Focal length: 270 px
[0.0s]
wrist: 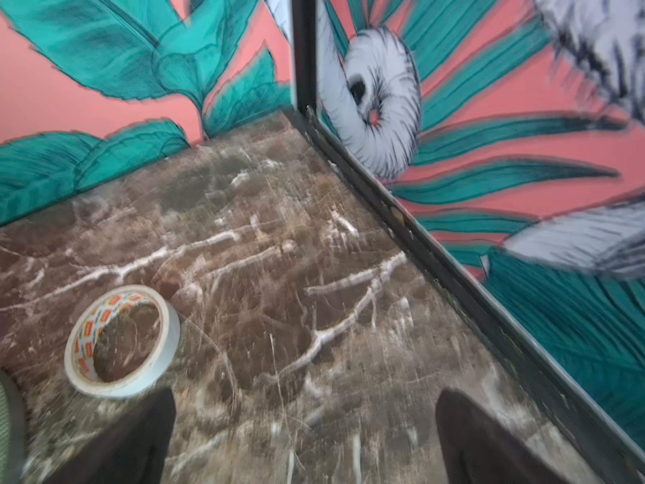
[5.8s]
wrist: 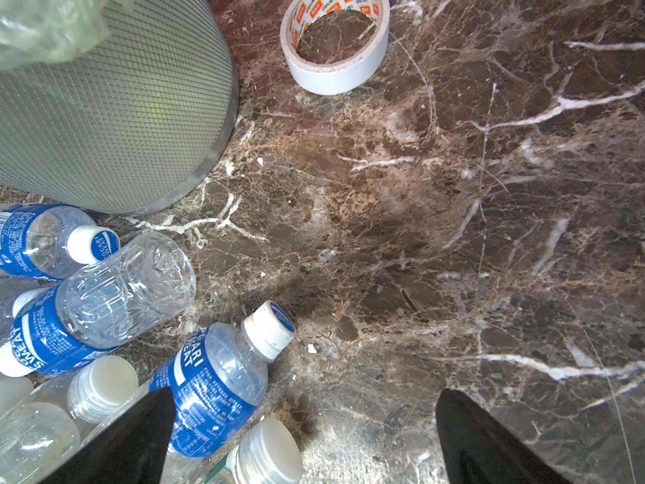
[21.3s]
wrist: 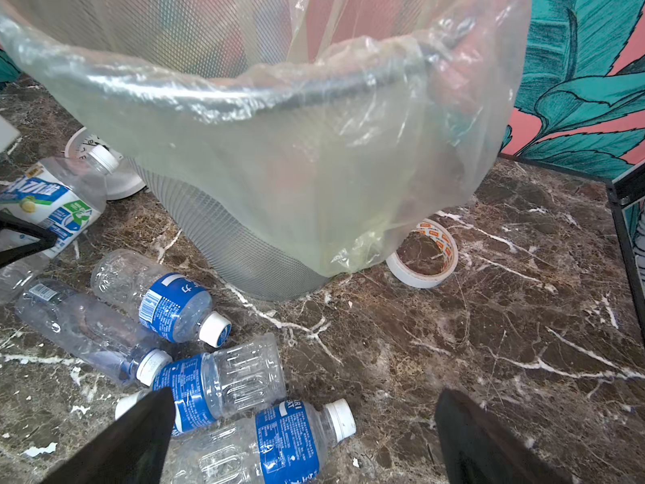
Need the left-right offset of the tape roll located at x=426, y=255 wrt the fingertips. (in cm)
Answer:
right: 18.0
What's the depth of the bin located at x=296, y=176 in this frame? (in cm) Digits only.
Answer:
12.0
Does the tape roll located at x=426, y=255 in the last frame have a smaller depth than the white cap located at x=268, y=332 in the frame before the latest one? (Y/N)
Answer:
N
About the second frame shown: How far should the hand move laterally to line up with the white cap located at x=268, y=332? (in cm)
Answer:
left: 2.0
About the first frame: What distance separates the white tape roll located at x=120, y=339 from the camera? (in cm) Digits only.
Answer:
26.7
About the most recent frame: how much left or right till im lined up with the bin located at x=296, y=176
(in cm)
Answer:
left: 0.1
